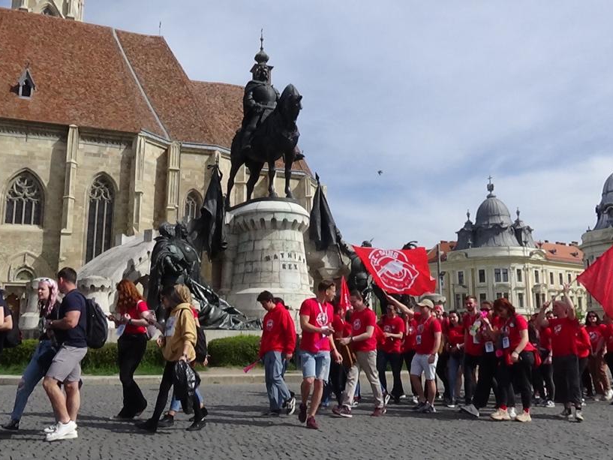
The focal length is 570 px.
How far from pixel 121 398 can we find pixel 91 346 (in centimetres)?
330

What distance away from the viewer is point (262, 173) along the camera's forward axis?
3167 cm

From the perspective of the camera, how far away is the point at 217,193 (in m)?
15.6

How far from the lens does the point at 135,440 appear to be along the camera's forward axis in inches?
202

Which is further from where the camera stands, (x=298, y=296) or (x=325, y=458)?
(x=298, y=296)

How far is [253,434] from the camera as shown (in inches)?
219

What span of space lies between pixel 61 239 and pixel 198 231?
14.4 m

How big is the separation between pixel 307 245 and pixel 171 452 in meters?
13.3

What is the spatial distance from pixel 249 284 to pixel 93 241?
16549 millimetres

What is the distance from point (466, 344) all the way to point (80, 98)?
88.5 feet

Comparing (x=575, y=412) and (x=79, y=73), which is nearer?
(x=575, y=412)

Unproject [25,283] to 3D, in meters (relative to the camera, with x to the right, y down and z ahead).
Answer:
(-12.96, 2.46, 25.95)

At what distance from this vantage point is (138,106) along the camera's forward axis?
99.4 ft

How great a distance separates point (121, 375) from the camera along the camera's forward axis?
610cm

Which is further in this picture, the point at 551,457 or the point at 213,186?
the point at 213,186

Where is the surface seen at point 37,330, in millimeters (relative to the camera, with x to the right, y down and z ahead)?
(-6732, 2513, 14052)

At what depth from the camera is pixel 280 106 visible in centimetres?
1345

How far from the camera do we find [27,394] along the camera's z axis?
5251 mm

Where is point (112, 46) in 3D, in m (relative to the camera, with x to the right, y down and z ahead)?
(-11.34, -10.68, 33.01)

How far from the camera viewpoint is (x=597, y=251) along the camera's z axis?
5989 cm

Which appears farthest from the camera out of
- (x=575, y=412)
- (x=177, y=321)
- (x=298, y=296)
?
(x=298, y=296)

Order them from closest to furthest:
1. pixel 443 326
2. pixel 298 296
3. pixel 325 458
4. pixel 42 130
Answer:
pixel 325 458 < pixel 443 326 < pixel 298 296 < pixel 42 130

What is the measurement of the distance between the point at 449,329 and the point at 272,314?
10.5ft
